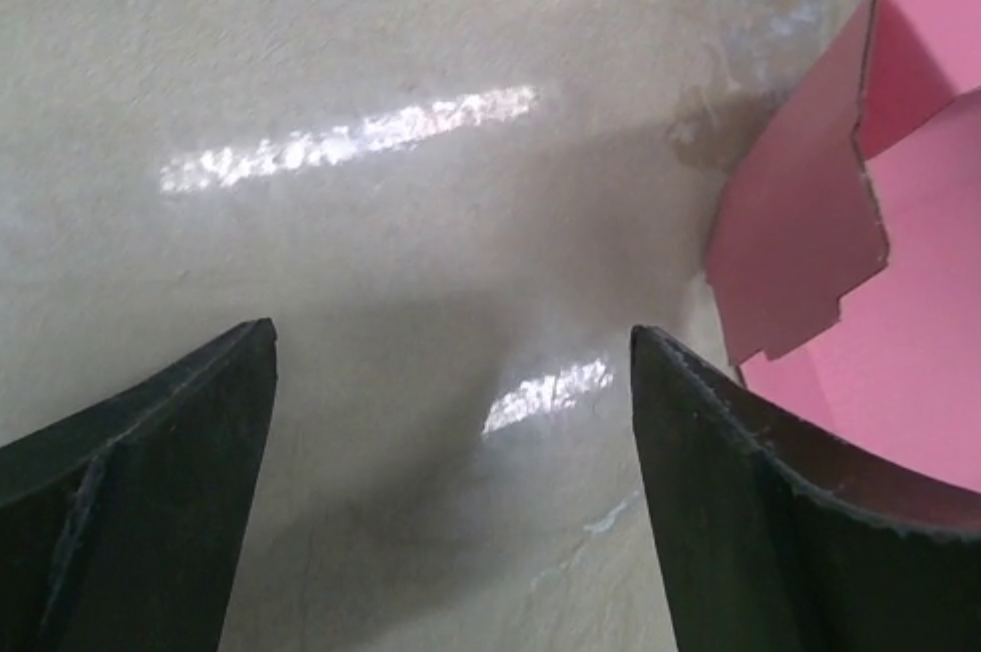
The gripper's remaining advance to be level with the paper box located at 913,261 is 0.052 m.
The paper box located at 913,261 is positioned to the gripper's right.
